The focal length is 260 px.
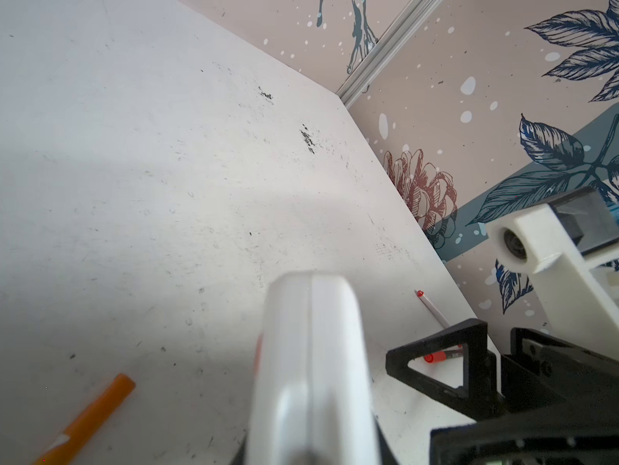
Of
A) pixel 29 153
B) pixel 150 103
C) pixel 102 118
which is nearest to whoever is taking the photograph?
pixel 29 153

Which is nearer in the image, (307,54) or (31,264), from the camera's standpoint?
(31,264)

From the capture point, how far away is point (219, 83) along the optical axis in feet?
1.113

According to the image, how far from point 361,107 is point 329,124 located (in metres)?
0.252

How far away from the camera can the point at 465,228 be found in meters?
0.595

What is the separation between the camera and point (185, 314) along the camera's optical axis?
0.170 m

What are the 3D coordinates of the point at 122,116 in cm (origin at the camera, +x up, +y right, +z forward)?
(8.9, -15.4, 21.4)

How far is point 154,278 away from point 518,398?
0.252 meters

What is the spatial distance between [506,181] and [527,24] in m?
0.281

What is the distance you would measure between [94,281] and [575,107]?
71.5 cm

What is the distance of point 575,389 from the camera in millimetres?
126

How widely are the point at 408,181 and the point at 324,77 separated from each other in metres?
0.338

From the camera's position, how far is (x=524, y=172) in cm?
51.6

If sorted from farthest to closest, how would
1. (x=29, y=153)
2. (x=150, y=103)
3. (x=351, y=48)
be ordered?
(x=351, y=48), (x=150, y=103), (x=29, y=153)

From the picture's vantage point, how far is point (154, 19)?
1.031 feet

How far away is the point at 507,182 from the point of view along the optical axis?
0.537 meters

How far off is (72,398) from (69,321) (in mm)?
33

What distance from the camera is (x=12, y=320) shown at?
0.120 metres

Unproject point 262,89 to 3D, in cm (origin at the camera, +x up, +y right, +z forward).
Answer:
(21.5, -7.5, 41.6)

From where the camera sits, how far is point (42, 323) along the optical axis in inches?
4.93

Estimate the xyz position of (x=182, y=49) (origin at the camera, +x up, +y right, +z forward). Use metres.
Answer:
(0.213, -0.158, 0.322)

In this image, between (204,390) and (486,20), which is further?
(486,20)

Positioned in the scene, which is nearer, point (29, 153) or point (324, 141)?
point (29, 153)
